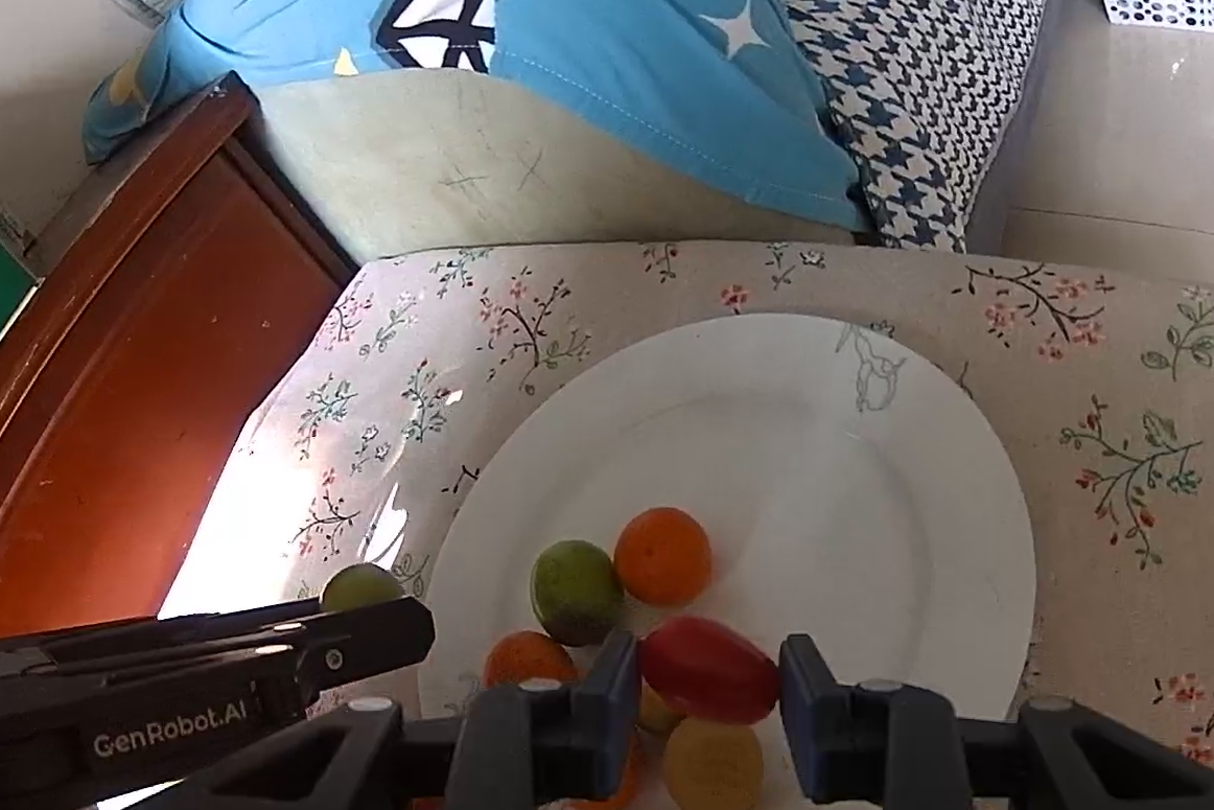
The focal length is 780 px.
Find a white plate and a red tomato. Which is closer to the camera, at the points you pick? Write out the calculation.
White plate: at (858, 499), depth ≈ 23.6 cm
Red tomato: at (706, 673), depth ≈ 13.3 cm
Depths: 13.3 < 23.6
Answer: red tomato
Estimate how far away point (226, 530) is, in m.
0.376
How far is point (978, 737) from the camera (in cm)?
8.7
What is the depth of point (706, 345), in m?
0.282
